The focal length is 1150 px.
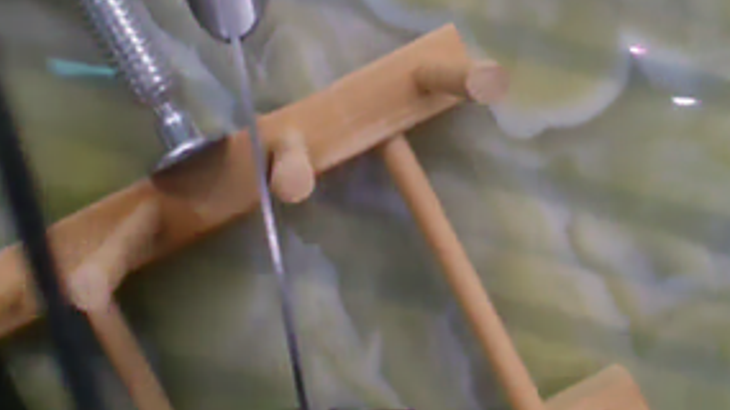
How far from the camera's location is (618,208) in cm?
35.3

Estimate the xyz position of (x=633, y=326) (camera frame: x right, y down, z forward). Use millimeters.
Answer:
(82, 37, 359)

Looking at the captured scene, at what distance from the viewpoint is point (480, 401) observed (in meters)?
0.36

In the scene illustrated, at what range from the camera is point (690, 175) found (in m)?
0.35

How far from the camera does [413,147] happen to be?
34.8 cm

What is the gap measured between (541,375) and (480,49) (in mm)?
101

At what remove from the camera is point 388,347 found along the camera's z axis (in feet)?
1.17

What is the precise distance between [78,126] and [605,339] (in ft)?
0.56

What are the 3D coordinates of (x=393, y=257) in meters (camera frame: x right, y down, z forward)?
(0.008, 0.016, 0.353)

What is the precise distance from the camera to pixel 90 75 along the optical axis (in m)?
0.34

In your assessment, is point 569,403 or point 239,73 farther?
point 569,403

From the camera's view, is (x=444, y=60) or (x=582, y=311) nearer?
(x=444, y=60)

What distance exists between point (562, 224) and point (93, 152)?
0.468 ft

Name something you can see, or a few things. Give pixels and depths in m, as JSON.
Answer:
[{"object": "small wooden peg rack", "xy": [308, 147], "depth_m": 0.329}]

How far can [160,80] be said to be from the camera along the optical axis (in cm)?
32.8

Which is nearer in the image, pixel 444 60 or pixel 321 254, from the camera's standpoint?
pixel 444 60

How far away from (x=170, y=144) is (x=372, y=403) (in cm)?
10.1

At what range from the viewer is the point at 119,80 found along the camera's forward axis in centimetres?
34.1
